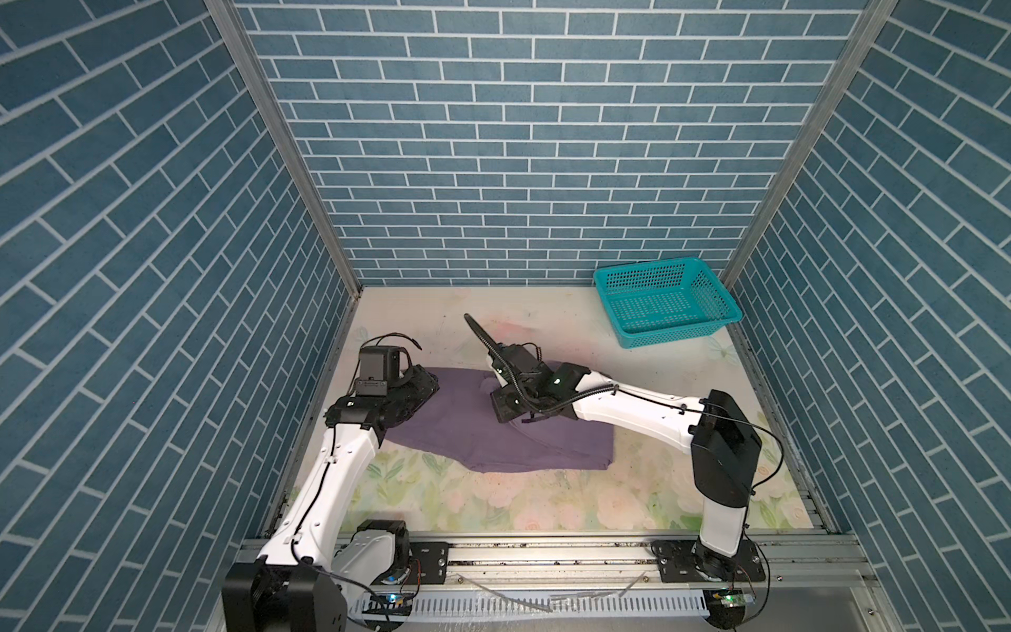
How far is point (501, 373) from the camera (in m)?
0.661
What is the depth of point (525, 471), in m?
0.860
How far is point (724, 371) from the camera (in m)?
1.061
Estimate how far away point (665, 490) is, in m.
0.849
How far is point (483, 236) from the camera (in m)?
1.115
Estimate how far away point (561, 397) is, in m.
0.594
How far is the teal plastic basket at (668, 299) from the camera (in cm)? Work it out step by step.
Edge pixels: (609, 309), (727, 289)
Actual span ≈ 33.2 cm
Apparent span = √((727 - 609)² + (309 - 289)²) = 120 px
Focal length ≈ 390 px
Distance from the camera = focal length · actual span / apparent span = 390 · 33.2 / 120 = 107.9 cm
